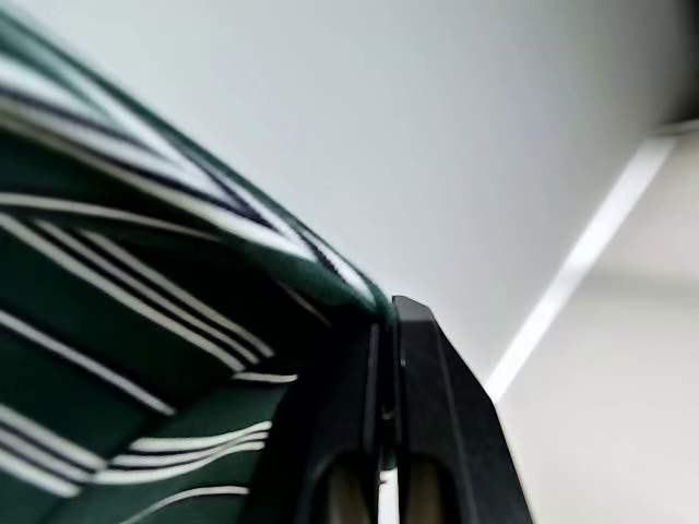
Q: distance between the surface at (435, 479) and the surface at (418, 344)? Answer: Approx. 25 millimetres
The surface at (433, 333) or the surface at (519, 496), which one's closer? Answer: The surface at (519, 496)
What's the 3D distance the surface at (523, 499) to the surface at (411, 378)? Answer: Approx. 25 millimetres
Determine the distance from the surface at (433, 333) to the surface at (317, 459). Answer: Approx. 35 millimetres
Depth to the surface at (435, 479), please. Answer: Approx. 55 millimetres
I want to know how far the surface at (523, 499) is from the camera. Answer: Approx. 53 millimetres
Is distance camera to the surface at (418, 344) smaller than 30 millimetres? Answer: No
